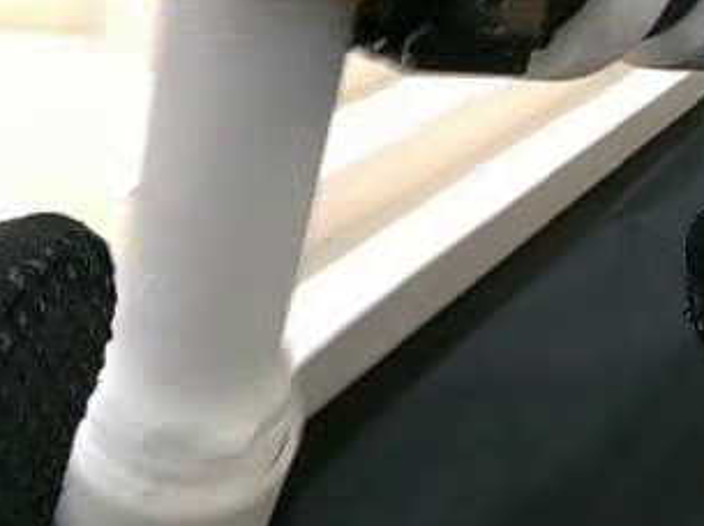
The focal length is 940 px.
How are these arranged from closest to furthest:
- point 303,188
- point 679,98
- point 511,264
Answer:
point 303,188 → point 511,264 → point 679,98

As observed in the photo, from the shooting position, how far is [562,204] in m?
0.363

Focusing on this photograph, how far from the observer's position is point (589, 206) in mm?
390

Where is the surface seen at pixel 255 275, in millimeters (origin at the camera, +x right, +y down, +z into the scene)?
(-18, 2, 176)

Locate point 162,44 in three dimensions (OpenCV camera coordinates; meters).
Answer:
(-0.031, -0.036, 0.151)

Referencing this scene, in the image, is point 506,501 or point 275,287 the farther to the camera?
point 506,501

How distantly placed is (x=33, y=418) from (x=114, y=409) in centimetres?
11.3

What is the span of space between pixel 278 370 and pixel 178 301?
36 millimetres

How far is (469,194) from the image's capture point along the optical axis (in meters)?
0.320

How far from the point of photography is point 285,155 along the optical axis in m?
0.159

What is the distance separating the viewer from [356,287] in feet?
0.870

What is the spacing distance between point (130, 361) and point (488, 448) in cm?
11.8

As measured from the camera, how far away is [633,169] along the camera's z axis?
429 mm

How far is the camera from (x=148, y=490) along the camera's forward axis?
0.627ft

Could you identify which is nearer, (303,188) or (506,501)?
(303,188)

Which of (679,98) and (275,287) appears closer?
(275,287)

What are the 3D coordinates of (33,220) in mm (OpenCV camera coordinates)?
(-32, -4, 94)

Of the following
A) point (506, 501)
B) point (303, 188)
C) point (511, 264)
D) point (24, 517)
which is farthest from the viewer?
point (511, 264)

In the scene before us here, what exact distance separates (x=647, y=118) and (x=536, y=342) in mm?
164

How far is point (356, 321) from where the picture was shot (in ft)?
0.840

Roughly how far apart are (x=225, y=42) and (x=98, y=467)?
0.094m

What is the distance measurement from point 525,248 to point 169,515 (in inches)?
7.78

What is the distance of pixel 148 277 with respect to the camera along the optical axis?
0.575 ft
